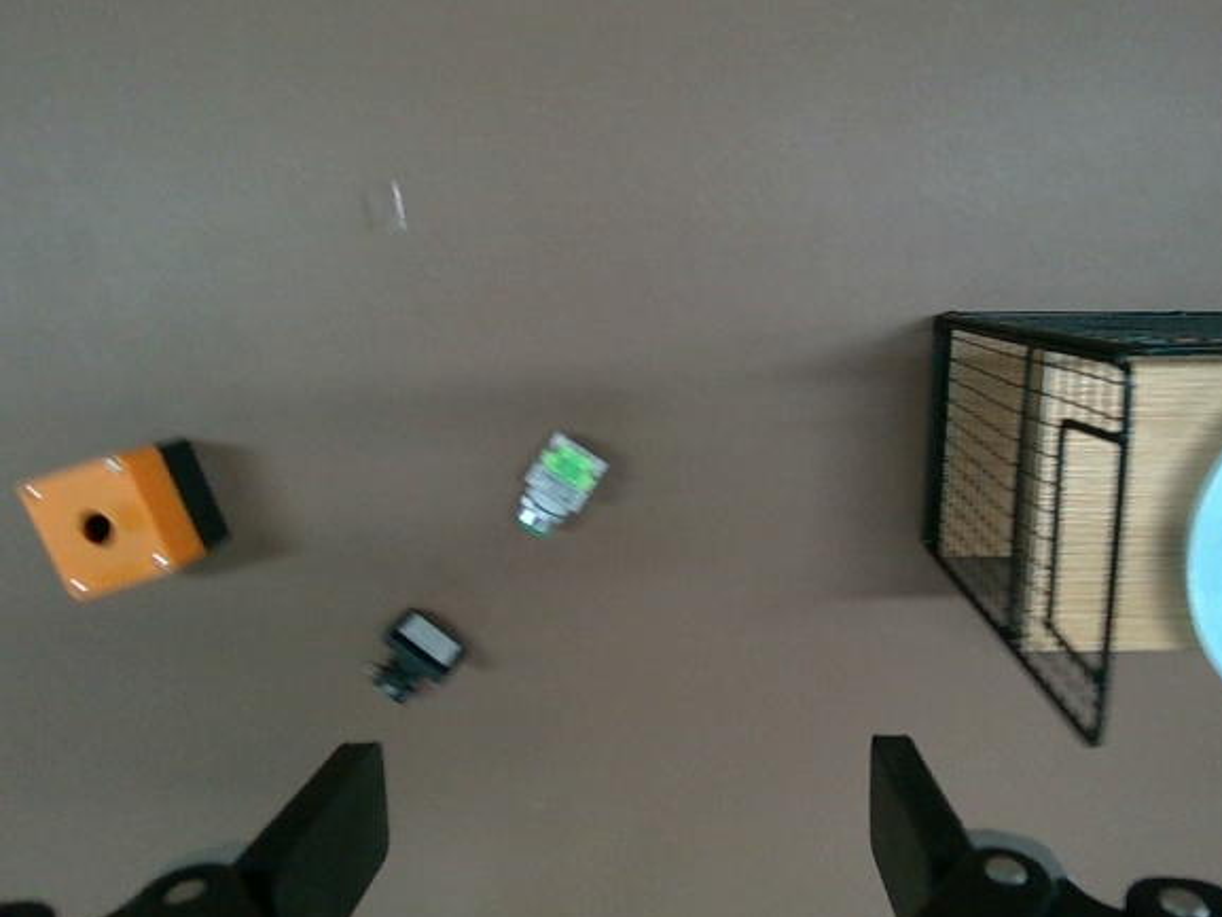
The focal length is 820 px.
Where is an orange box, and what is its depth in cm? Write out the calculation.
Pixel: (130, 517)
Endpoints: (105, 457), (144, 580)
Size in pixels = √((144 − 105)² + (580 − 457)²) = 129 px
Real size ≈ 8.0 cm
Depth = focal length × real size ÷ size in pixels = 820 × 8.0 ÷ 129 = 50.9 cm
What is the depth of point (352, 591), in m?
0.58
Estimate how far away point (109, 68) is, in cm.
50.8
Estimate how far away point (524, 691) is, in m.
0.59
